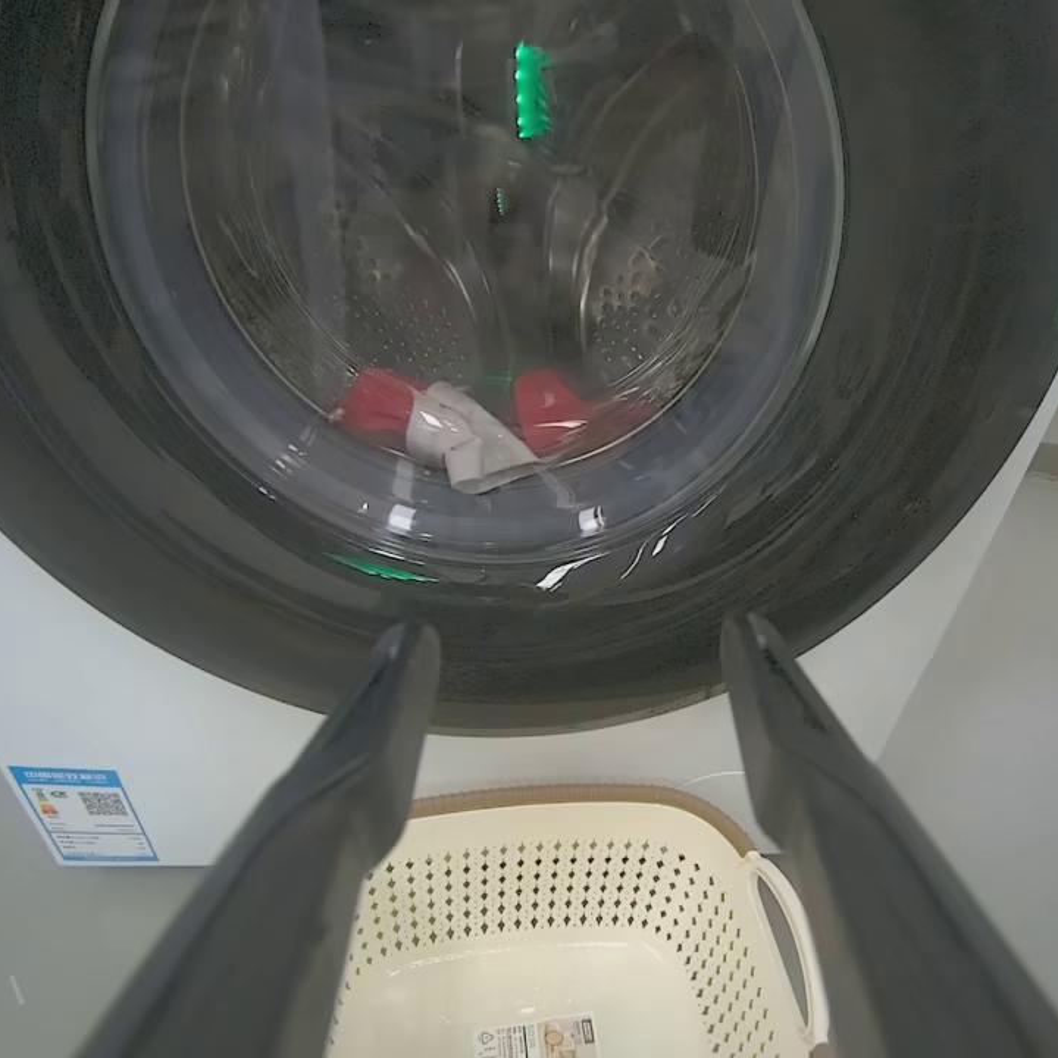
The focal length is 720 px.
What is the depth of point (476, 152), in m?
0.324
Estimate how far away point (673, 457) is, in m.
0.381
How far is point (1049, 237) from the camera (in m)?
0.262
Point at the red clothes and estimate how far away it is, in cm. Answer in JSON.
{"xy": [545, 409], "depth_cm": 41.7}
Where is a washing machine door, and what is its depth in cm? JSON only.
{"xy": [957, 369], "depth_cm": 29.5}
